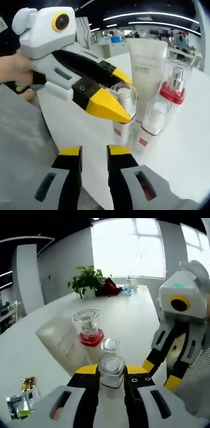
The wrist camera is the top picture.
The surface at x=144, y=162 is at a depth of 14.6 cm.
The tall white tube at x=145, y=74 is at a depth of 12.4 cm.
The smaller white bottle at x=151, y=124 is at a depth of 10.4 cm.
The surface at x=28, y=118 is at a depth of 24.3 cm.
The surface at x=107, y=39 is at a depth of 270.9 cm.
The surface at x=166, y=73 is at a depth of 10.1 cm.
